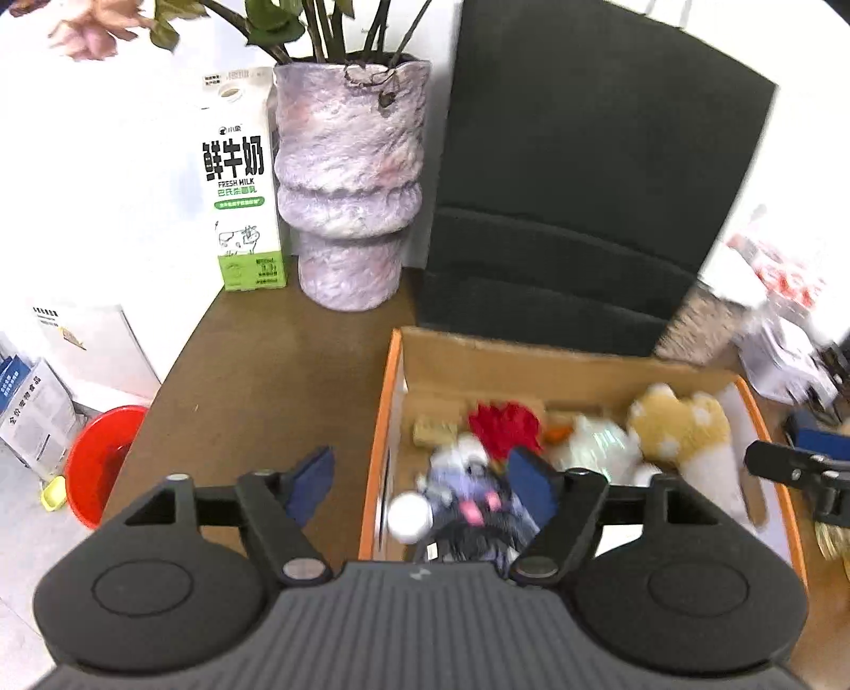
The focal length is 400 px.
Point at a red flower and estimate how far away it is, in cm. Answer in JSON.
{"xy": [505, 424], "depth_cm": 28.0}
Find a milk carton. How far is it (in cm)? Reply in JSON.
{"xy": [242, 186], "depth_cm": 31.6}
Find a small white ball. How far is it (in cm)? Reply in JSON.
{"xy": [409, 518], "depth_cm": 24.7}
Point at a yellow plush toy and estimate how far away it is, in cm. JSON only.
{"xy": [679, 430], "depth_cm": 27.6}
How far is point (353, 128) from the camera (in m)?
0.250
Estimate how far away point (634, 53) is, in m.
0.187
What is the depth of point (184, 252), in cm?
49.5
